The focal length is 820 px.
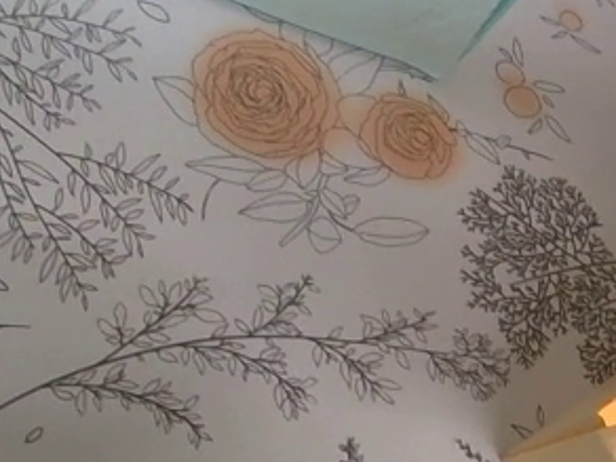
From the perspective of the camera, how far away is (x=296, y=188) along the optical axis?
0.209m

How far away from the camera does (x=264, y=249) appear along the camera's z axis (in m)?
0.199

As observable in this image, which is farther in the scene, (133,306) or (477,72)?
(477,72)

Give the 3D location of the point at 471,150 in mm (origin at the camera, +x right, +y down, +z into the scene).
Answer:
(46, -22, 233)

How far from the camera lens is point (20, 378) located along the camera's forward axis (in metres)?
0.169

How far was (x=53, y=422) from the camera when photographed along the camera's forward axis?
0.548 feet

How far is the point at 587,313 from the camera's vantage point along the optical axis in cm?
22.2

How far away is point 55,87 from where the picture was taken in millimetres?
200

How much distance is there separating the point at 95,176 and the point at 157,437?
6.3cm

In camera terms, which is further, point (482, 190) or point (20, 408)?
point (482, 190)

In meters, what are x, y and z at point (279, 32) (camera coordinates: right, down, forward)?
(-0.008, -0.054, 0.228)

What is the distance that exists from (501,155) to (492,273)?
3.8 centimetres

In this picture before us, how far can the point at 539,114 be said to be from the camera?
0.811 ft

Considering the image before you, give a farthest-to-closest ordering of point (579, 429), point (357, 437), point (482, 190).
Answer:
1. point (482, 190)
2. point (357, 437)
3. point (579, 429)

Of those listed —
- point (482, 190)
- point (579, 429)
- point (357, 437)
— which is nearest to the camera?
point (579, 429)

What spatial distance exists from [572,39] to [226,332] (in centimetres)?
15.5

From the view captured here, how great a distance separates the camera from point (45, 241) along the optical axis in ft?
0.600

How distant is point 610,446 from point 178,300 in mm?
97

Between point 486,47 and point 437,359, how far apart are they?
0.337 feet

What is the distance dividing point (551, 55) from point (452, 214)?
0.073 meters

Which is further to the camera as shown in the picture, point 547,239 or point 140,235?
point 547,239

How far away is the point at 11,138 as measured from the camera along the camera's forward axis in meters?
0.190

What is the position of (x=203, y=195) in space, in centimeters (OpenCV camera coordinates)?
(-2.5, -0.8, 20.0)
